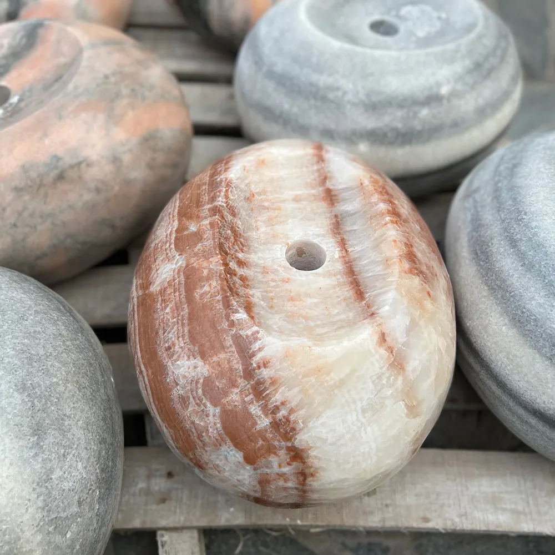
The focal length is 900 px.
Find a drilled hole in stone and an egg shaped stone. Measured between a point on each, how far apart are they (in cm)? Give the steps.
Drilled hole in stone: pixel (305, 256), depth: about 100.5 cm
Egg shaped stone: pixel (292, 326), depth: about 91.7 cm
Offset in the image plane: about 7.5 cm
Depth offset = 100.5 - 91.7 = 8.8 cm
Total distance = sqrt(offset in the image plane^2 + depth offset^2) = sqrt(7.5^2 + 8.8^2) = 11.6 cm
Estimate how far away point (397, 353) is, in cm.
89.4
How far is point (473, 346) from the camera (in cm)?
105.4
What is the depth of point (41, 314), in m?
0.973
